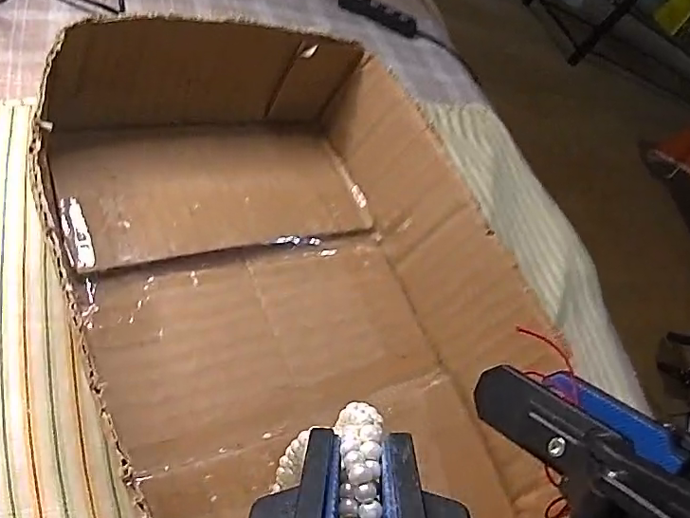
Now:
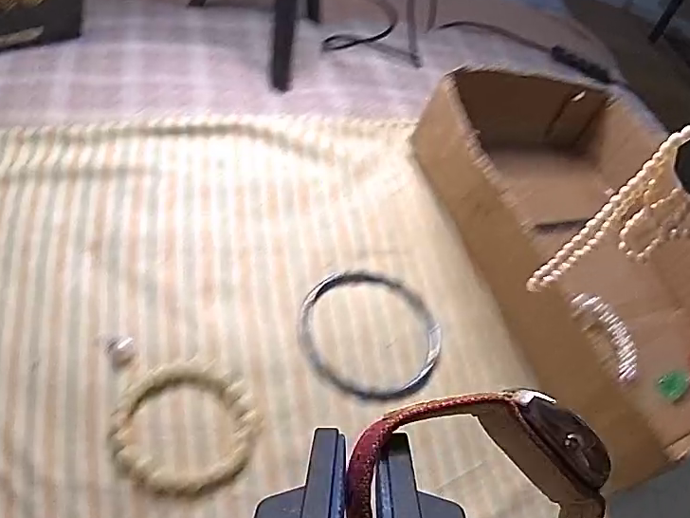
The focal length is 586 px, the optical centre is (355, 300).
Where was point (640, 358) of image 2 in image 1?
hidden
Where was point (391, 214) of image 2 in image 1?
out of view
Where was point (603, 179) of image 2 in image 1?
[348, 171]
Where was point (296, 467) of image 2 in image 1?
out of view
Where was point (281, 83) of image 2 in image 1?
out of view
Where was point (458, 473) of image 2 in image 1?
out of view
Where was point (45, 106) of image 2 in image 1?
out of view
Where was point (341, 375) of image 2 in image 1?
out of view
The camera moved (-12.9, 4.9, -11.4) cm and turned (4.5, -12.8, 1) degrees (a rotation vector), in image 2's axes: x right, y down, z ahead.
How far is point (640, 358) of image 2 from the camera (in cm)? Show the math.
In image 1: hidden, so can't triangulate
Depth by eye ~ 33.1 cm
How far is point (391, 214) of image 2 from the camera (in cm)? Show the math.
In image 1: out of view, so can't triangulate
Depth by eye ~ 34.2 cm
